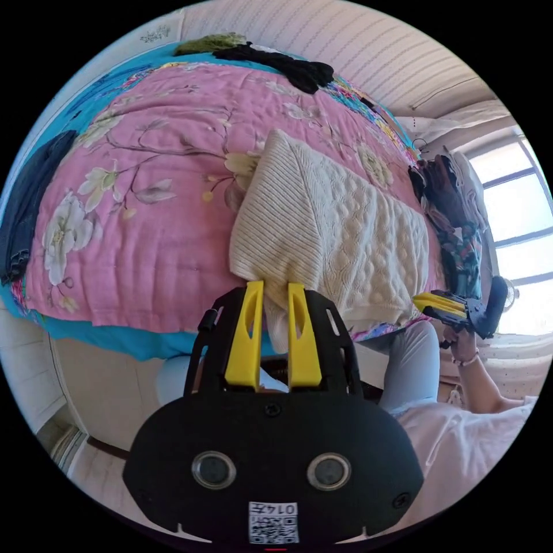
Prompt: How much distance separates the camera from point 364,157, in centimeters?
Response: around 33.5 centimeters

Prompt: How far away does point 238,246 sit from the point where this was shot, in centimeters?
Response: around 15.5 centimeters

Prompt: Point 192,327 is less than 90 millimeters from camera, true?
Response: nope

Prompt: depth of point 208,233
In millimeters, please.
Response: around 159 millimeters

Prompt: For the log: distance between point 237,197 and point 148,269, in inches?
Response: around 5.0 inches

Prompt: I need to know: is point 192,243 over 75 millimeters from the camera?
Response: yep

